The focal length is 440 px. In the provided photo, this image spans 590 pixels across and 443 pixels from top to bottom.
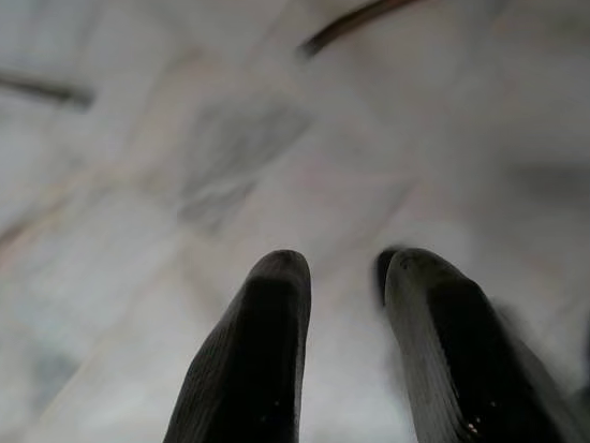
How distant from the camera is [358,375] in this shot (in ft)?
2.029

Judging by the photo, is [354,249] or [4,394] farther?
[4,394]

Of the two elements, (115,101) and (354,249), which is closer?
(354,249)

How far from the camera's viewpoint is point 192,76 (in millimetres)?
763

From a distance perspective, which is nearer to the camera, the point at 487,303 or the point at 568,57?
the point at 487,303

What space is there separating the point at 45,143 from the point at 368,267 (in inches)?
24.01

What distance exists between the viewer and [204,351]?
0.068m

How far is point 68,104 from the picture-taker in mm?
797

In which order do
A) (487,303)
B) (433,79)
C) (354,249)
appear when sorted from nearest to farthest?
1. (487,303)
2. (354,249)
3. (433,79)

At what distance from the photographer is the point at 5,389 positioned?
2.506 ft

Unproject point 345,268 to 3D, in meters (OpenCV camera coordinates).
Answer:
(0.075, 0.069, 0.631)

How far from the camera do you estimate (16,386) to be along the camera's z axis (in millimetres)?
759

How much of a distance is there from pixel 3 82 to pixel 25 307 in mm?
372

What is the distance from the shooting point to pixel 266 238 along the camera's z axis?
0.658 metres

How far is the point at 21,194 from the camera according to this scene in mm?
796

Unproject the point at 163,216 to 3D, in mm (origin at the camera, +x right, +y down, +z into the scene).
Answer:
(-213, -8, 722)

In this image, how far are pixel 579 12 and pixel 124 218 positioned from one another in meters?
0.857

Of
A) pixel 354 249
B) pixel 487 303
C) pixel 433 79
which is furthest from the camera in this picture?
pixel 433 79

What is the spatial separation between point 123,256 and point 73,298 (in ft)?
0.385

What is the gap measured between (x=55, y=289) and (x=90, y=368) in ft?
0.492

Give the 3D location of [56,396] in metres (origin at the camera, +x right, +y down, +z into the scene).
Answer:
(-0.400, 0.294, 0.740)

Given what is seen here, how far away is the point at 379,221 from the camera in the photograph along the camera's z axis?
64.0cm

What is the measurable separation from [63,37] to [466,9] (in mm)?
708
